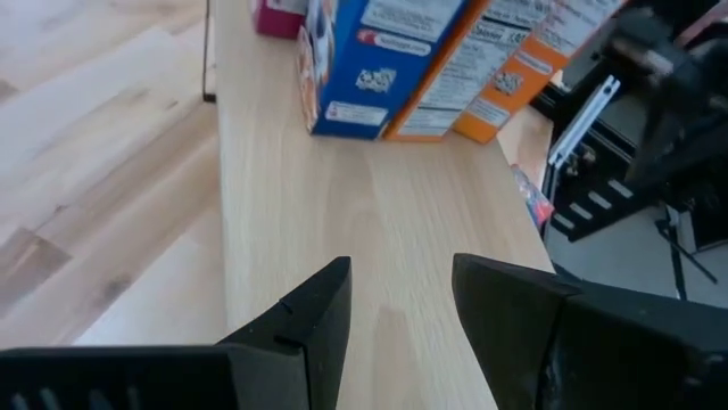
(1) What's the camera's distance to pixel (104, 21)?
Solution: 14.6 inches
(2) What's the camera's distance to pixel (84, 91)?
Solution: 12.9 inches
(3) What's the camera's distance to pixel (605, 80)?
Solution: 22.9 inches
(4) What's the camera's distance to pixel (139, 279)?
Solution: 10.8 inches
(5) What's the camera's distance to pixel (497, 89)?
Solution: 8.8 inches
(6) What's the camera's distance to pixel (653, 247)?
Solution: 84.9 inches
